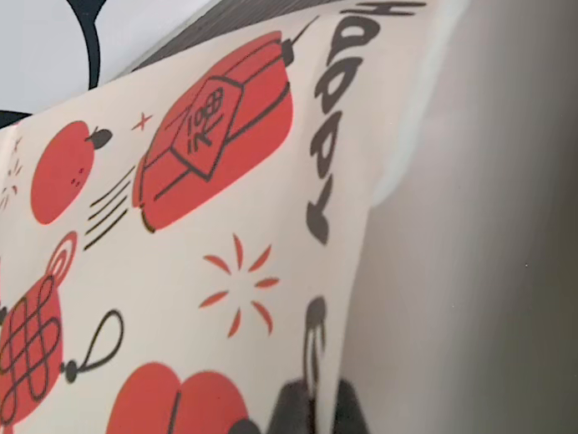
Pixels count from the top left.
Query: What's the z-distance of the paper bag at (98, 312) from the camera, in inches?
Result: Approx. 6.3in
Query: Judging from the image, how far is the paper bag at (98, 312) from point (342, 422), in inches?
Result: Approx. 3.7in
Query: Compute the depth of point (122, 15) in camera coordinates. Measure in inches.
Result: Approx. 15.9in
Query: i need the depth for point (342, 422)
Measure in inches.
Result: Approx. 3.4in
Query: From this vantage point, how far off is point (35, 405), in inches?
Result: Approx. 6.7in
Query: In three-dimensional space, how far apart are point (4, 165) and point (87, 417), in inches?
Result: Approx. 5.1in
